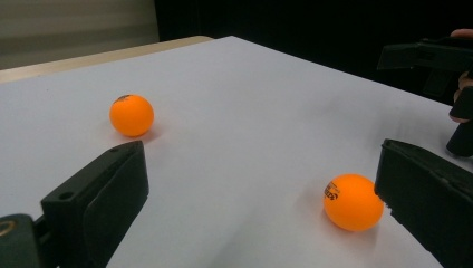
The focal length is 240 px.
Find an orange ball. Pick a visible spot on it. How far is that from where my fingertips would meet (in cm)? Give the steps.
Where the fingertips would meet: at (257, 150), depth: about 11.4 cm
Orange ball: at (354, 206), depth: about 16.0 cm
Forward = object depth - fingertip depth = 16.0 - 11.4 = 4.6 cm
Right of the fingertips: about 6.8 cm
Down from the fingertips: about 4.0 cm
Total distance = sqrt(forward^2 + right^2 + down^2) = sqrt(4.6^2 + 6.8^2 + 4.0^2) = 9.1 cm
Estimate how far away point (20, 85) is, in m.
0.292
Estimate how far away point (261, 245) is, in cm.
16.4
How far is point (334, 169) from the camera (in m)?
0.236
